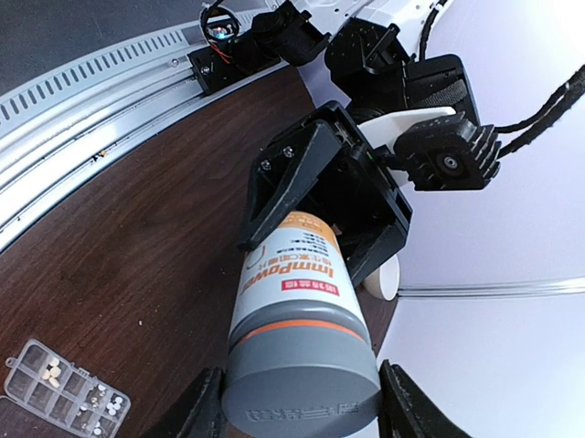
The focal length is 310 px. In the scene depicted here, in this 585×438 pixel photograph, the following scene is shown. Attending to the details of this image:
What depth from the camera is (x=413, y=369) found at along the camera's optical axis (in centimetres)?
68.9

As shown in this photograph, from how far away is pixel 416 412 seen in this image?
2.47 inches

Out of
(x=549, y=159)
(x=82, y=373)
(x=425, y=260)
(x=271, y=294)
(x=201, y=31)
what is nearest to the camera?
(x=271, y=294)

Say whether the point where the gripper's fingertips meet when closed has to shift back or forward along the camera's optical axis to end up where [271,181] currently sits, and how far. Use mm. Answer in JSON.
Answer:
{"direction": "forward", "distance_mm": 97}

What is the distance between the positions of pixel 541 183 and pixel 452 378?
0.494 m

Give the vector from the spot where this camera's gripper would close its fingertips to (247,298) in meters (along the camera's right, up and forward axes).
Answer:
(-0.019, 0.026, 0.013)

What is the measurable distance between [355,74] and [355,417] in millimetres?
254

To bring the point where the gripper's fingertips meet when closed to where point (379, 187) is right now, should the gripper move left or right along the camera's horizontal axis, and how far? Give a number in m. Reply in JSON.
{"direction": "right", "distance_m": 0.049}

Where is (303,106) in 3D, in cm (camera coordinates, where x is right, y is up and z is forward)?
(1.2, 21.5, 57.8)

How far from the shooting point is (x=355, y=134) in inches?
7.38

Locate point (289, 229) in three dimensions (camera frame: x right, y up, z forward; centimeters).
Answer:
(-0.4, -0.6, 14.4)

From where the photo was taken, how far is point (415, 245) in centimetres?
79.9

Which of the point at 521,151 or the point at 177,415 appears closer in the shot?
the point at 177,415

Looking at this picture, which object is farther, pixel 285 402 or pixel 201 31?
pixel 201 31

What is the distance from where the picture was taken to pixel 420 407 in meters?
0.064

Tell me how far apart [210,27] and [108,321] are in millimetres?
435

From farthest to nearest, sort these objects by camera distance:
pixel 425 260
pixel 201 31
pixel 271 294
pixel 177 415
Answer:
pixel 425 260, pixel 201 31, pixel 271 294, pixel 177 415

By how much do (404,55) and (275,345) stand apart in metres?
0.292

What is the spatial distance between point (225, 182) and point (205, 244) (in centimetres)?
9.0

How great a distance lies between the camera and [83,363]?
24.1cm

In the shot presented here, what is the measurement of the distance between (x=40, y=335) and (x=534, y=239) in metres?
0.916

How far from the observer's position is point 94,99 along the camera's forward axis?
274 mm

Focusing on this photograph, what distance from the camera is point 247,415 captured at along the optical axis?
81 millimetres

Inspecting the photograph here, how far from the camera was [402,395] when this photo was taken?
0.234ft

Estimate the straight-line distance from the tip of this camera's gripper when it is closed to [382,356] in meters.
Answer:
0.783

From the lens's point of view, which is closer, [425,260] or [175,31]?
[175,31]

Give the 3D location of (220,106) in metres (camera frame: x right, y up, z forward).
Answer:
(-0.110, 0.160, 0.421)
